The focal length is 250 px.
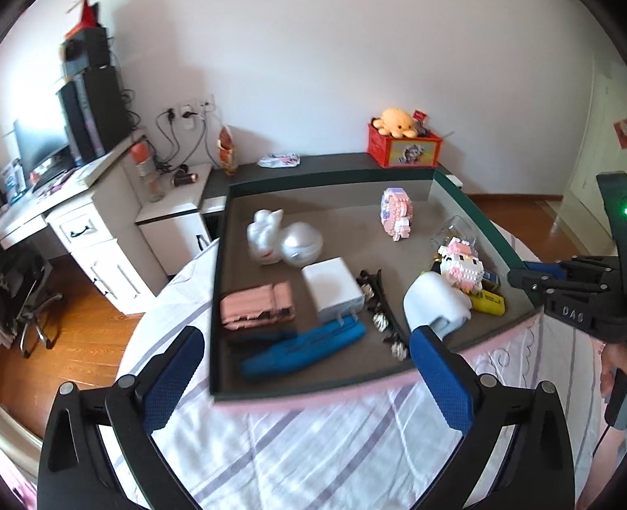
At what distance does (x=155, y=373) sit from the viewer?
6.7cm

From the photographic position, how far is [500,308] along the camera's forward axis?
0.199m

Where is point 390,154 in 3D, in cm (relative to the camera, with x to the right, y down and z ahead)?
(35.5, -46.2, 104.4)

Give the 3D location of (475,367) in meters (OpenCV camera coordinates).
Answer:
(0.146, 0.100, 0.172)

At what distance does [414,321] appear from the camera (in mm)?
186

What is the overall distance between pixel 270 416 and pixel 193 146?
120.9 centimetres

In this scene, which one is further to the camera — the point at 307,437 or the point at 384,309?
the point at 384,309

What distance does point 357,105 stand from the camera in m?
1.051

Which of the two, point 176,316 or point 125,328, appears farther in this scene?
point 125,328

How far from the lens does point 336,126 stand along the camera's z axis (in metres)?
1.118

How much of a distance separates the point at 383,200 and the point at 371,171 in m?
0.042

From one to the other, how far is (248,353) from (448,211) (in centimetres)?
29.3

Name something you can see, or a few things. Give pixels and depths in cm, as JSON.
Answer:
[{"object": "hair clip", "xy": [382, 313], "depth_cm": 20.4}, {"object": "tray", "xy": [509, 252], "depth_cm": 19.7}]

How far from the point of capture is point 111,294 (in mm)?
866

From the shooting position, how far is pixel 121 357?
83.9 cm

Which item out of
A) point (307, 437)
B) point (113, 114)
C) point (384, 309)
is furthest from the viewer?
point (113, 114)

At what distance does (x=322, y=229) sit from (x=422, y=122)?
47.41 inches

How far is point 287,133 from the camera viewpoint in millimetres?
1102
